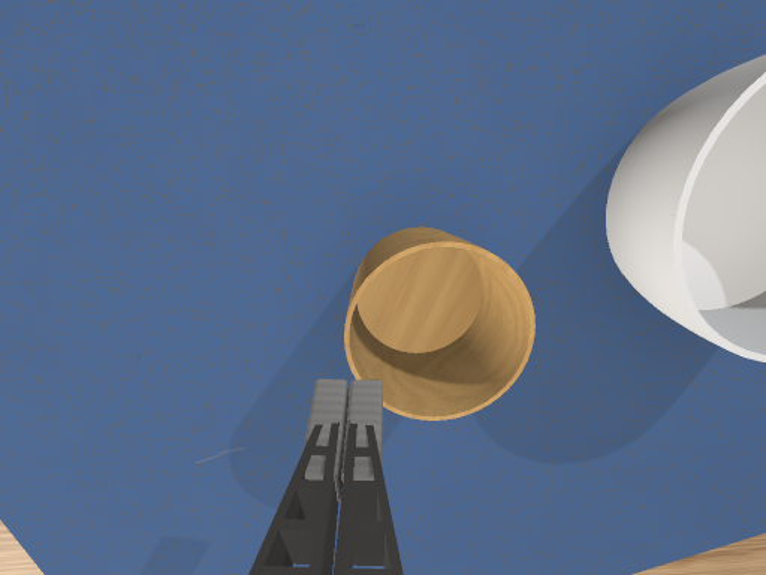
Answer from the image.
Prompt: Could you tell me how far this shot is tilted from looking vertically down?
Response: 17°

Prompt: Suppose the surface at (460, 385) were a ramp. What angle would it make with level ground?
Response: 87°

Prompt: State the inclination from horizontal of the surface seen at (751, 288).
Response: 1°

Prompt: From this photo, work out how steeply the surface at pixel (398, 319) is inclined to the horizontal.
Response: 0°

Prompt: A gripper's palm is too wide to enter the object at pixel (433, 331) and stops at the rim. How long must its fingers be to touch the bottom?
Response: 0.047 meters

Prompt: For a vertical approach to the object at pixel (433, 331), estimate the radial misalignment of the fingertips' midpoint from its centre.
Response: 0.031 meters

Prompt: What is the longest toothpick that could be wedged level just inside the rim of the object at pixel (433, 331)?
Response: 0.061 meters

